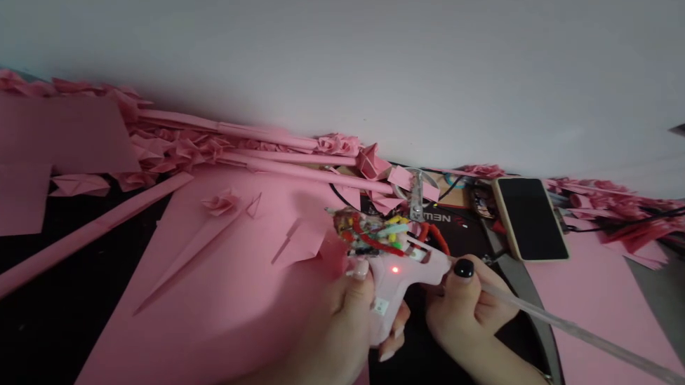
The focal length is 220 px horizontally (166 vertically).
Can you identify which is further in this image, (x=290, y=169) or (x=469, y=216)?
(x=469, y=216)

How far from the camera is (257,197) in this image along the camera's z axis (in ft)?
0.847

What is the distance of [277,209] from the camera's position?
0.260 metres

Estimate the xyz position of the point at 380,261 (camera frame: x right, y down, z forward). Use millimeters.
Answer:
(29, 72, 176)

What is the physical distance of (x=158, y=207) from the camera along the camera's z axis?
21.9 centimetres

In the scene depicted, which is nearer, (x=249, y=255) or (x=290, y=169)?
(x=249, y=255)

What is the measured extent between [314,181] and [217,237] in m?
0.143

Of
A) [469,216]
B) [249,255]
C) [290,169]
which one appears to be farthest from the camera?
[469,216]

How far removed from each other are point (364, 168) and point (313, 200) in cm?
9.8

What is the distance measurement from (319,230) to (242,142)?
0.183m

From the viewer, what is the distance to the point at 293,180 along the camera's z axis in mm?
286

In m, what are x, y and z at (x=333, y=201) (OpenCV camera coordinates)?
(-0.013, 0.015, 0.295)

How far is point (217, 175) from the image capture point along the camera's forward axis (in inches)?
9.98

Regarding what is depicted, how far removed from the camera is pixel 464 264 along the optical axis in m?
0.169

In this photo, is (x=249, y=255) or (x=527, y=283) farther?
(x=527, y=283)

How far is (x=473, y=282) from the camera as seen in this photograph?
0.529ft

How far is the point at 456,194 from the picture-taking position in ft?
1.297

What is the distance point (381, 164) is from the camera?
1.033 ft

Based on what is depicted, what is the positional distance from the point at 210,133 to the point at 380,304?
275 millimetres

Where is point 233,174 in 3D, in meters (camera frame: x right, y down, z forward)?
(-0.133, -0.029, 0.261)

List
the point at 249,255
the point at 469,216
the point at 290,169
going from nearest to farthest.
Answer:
1. the point at 249,255
2. the point at 290,169
3. the point at 469,216

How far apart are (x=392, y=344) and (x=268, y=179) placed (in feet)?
0.790

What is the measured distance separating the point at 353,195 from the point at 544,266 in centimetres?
29.9
